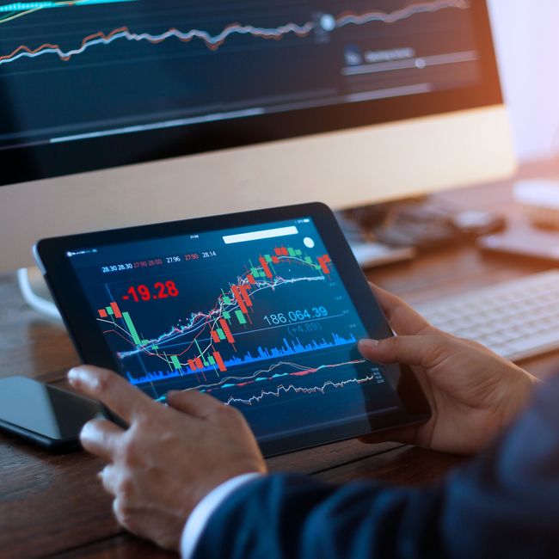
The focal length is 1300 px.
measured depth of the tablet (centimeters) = 82.3
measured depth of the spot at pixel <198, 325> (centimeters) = 80.8
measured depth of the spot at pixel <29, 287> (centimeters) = 113.3
